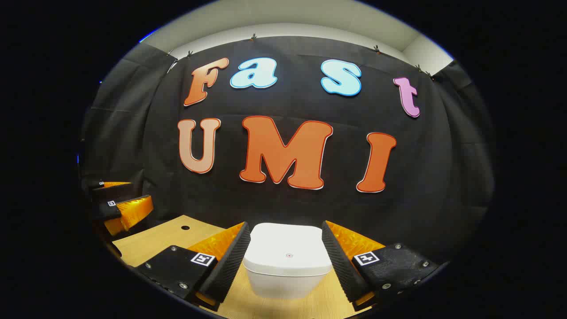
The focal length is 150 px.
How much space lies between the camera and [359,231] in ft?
1.85

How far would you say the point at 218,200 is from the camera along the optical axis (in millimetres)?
640

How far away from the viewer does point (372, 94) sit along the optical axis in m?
0.48

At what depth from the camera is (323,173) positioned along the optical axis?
55.6 centimetres

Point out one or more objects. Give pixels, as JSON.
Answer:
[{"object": "lid", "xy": [288, 250]}, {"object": "garbage bin", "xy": [287, 274]}]

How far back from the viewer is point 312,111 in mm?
531

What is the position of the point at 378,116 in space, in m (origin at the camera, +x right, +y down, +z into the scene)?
(0.412, -0.232, 0.494)

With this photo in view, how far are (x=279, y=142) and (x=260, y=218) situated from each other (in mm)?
410

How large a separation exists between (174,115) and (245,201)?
0.72 meters

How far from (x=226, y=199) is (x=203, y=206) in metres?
0.18

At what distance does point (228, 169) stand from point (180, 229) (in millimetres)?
493

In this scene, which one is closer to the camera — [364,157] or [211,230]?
[364,157]

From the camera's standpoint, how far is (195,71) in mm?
568

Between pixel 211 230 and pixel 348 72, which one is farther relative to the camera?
pixel 211 230

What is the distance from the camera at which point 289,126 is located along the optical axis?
548mm

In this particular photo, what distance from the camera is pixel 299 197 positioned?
58.5 cm

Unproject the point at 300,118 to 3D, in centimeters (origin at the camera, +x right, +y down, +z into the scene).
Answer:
(6.2, -20.4, 53.9)
